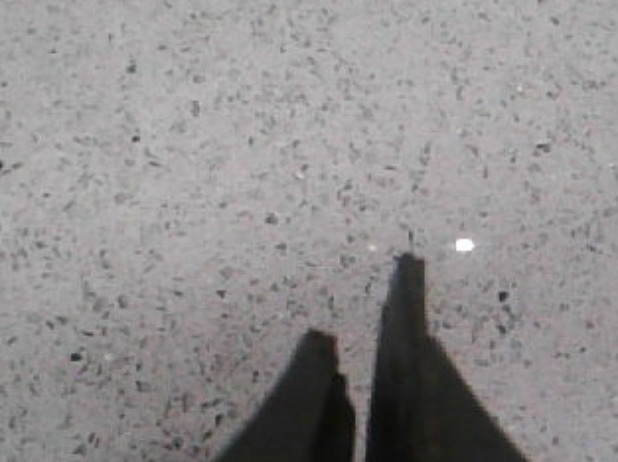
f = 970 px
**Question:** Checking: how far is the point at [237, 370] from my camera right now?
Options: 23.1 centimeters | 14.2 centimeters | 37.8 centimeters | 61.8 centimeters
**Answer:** 23.1 centimeters

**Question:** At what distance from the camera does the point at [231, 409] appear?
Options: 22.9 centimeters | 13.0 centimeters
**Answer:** 22.9 centimeters

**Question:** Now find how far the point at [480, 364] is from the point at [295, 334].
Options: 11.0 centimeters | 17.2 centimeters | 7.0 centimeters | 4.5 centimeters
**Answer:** 4.5 centimeters

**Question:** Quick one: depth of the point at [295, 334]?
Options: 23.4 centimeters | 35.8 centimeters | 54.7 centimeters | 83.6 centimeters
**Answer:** 23.4 centimeters

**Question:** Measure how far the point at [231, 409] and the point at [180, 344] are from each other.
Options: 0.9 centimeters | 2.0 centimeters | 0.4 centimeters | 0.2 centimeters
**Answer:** 2.0 centimeters

